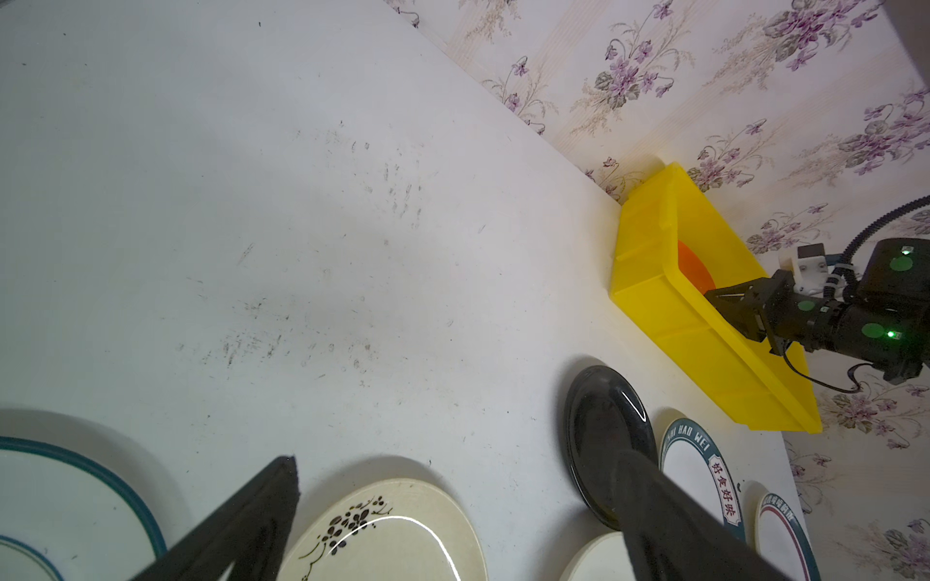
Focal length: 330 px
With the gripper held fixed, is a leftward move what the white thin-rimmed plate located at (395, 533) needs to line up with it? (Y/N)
N
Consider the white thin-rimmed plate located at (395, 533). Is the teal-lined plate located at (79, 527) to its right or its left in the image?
left
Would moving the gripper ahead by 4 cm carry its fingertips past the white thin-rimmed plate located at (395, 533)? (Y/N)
N
